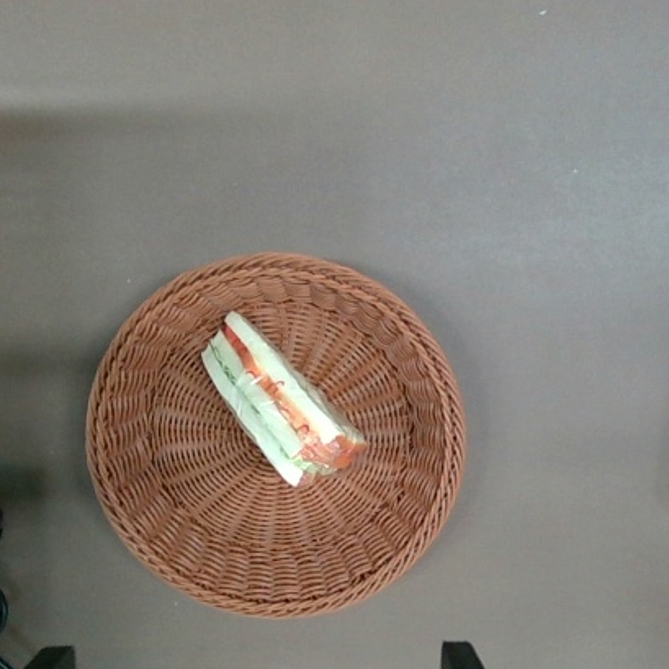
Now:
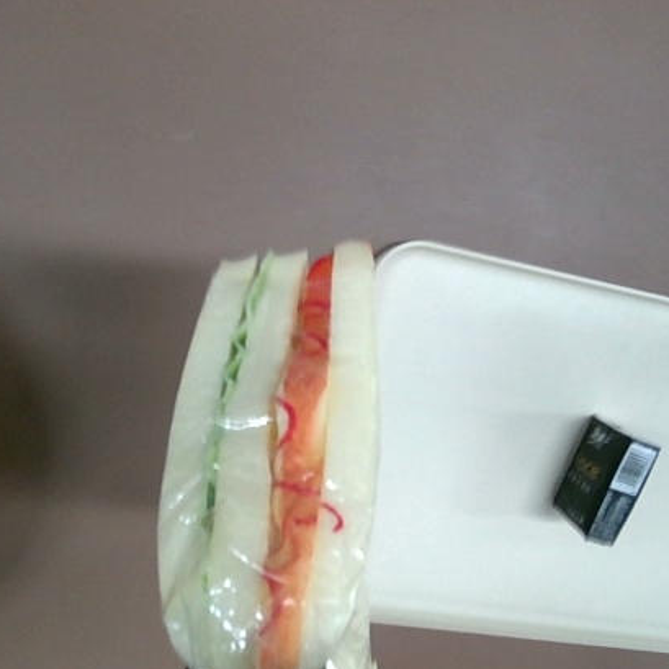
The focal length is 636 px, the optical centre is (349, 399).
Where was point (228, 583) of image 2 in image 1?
out of view
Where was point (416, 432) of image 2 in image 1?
out of view
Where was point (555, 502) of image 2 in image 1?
out of view
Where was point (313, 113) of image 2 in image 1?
[667, 133]
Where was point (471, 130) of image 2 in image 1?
out of view
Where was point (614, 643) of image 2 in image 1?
out of view
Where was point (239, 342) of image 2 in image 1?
out of view
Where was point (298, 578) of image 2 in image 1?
out of view
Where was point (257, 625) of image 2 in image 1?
out of view
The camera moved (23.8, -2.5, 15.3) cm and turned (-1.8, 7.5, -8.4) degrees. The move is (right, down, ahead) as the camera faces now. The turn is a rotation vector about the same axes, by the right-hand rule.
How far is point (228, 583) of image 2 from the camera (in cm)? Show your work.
Same point in image 1: out of view, so can't triangulate
Depth: about 12.4 cm
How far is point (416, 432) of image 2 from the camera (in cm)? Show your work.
Same point in image 1: out of view, so can't triangulate
Depth: about 43.4 cm
